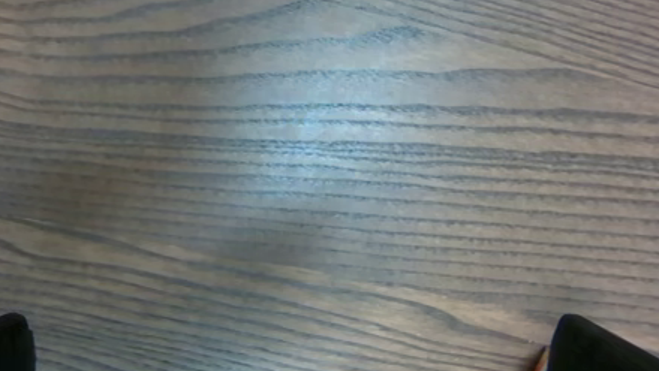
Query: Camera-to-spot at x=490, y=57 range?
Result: 23.3 cm
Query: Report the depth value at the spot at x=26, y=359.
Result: 8.2 cm
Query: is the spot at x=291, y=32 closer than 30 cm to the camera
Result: Yes
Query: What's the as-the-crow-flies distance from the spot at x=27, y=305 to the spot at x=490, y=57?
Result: 23.5 cm
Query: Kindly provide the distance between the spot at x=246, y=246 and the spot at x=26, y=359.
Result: 13.5 cm
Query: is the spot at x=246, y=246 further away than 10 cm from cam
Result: Yes
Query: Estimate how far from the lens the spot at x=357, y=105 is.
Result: 22.1 cm
